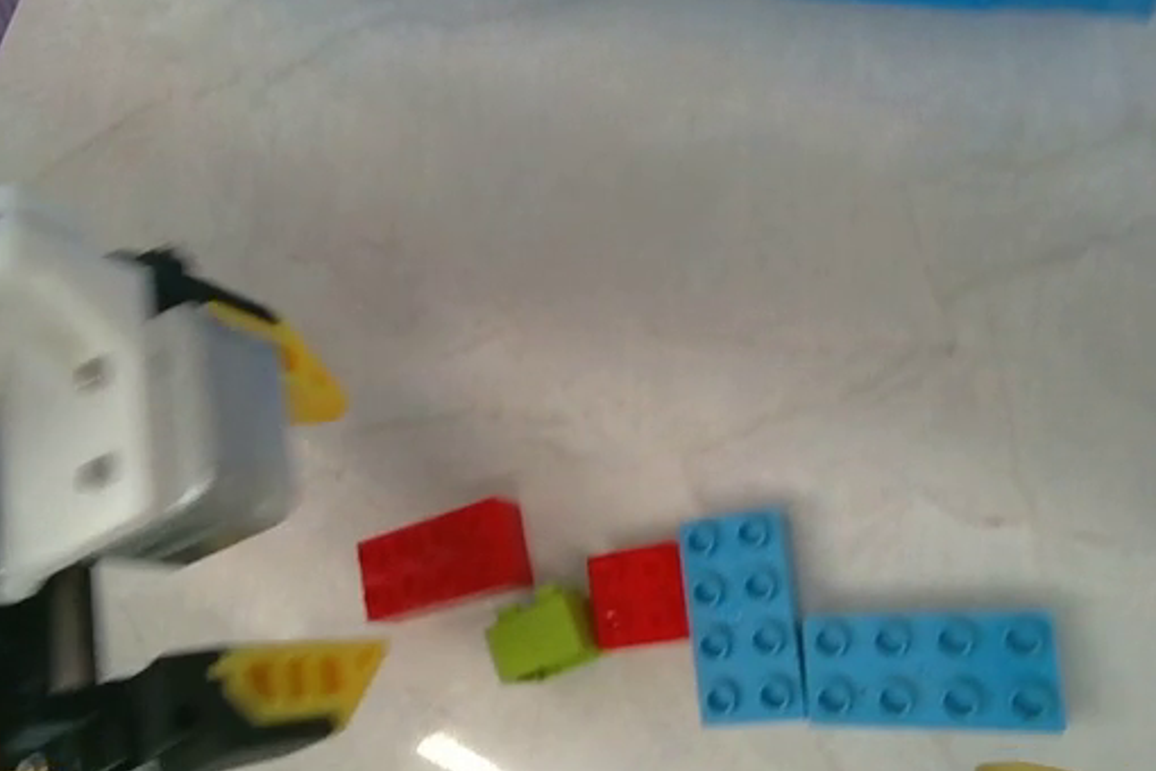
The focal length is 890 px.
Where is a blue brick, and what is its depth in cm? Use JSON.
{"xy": [928, 670], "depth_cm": 24.2}
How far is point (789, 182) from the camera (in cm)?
30.7
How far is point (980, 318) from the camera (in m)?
0.27
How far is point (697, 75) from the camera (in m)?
0.33
